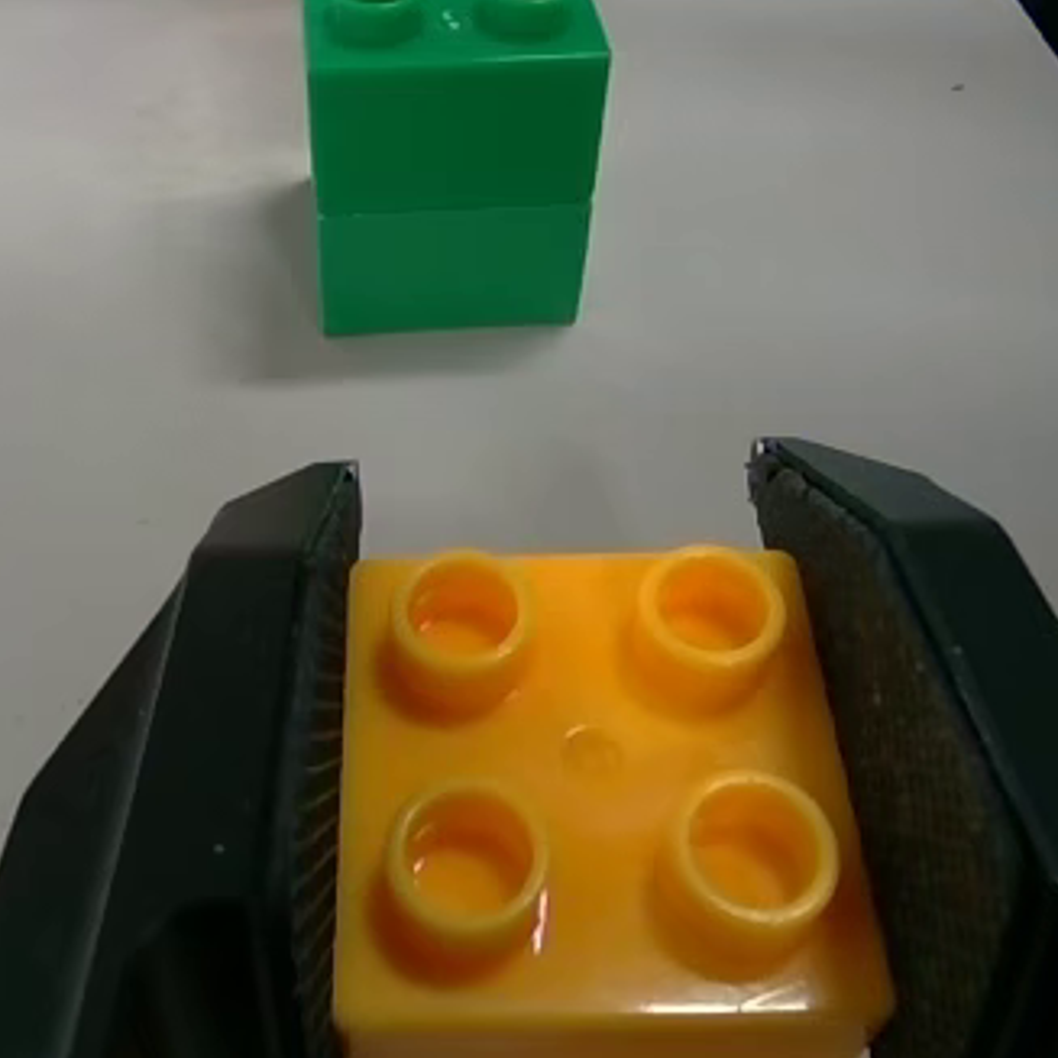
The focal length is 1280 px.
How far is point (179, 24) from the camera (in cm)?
19.2
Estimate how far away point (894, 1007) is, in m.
0.072
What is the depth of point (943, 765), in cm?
6.7
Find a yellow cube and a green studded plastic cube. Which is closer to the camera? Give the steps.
Yellow cube: pixel (616, 956), depth ≈ 7.3 cm
Green studded plastic cube: pixel (435, 266), depth ≈ 14.3 cm
Compare the depths: 7.3 < 14.3
Closer: yellow cube
